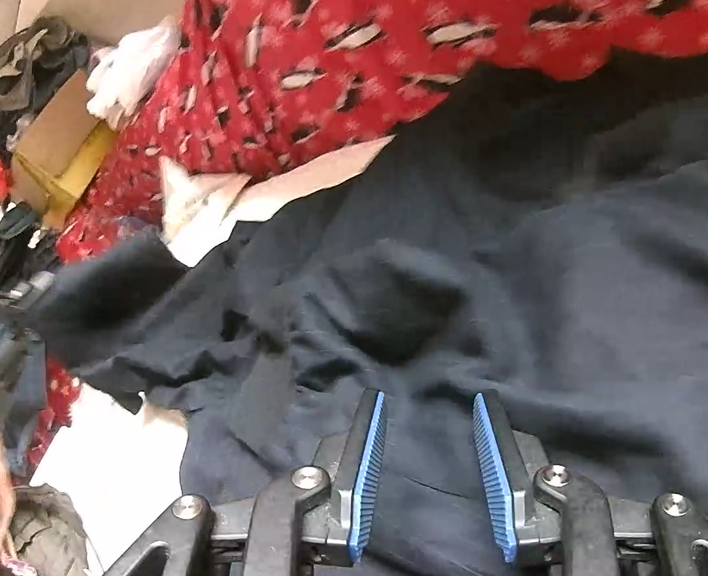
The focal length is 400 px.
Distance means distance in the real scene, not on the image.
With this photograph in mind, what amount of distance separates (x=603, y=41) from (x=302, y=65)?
0.258 meters

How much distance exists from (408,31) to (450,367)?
0.261 meters

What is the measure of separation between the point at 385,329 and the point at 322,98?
0.905 ft

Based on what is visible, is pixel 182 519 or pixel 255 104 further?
pixel 255 104

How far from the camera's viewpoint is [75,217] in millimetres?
732

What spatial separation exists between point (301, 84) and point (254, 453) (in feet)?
1.053

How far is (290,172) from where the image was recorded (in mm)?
461

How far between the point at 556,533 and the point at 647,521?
2.1 centimetres

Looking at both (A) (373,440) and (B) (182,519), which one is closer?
(B) (182,519)

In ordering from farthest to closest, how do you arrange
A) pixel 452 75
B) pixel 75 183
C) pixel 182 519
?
1. pixel 75 183
2. pixel 452 75
3. pixel 182 519

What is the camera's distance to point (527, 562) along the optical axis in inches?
2.34

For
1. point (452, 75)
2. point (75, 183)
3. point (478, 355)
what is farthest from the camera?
point (75, 183)

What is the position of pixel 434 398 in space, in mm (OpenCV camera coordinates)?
(31, 44, 155)

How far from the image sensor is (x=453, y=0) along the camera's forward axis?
0.765 ft

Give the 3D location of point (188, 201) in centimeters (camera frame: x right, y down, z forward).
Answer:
(-25.0, -12.6, 56.1)

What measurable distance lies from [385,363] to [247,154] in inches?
14.90

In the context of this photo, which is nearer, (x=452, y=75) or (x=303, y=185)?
(x=452, y=75)

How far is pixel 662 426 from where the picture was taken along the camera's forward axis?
0.080m

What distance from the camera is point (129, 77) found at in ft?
1.536

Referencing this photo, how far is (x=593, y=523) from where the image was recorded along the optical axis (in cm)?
5.4

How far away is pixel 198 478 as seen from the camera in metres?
0.213

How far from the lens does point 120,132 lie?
0.565m

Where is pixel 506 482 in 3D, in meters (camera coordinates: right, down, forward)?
(0.031, 0.041, 0.074)
